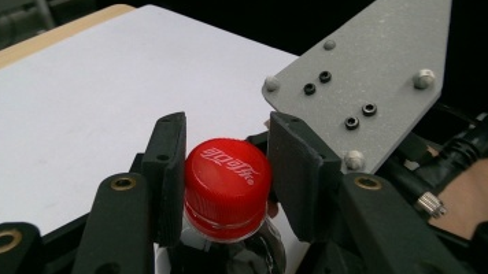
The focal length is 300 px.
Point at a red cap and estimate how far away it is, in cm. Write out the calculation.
Location: (226, 180)
Edges: (225, 243), (230, 139)
Span in the image = √((230 − 225)² + (243 − 139)²) = 104 px
Physical span ≈ 3.4 cm
Depth = focal length × physical span ÷ span in the image = 300 × 3.4 ÷ 104 = 9.8 cm
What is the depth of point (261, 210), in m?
0.093
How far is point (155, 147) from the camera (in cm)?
8.6
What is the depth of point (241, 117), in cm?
40.1
